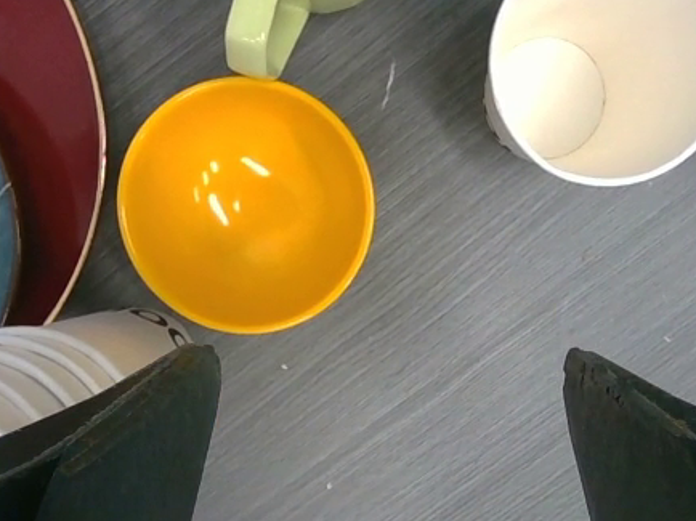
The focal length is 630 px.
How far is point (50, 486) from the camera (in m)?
0.077
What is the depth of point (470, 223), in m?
0.334
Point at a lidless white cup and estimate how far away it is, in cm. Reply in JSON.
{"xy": [618, 45], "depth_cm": 28.3}
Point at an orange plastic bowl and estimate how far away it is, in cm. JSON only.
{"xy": [247, 188], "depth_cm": 30.4}
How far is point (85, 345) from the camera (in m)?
0.228
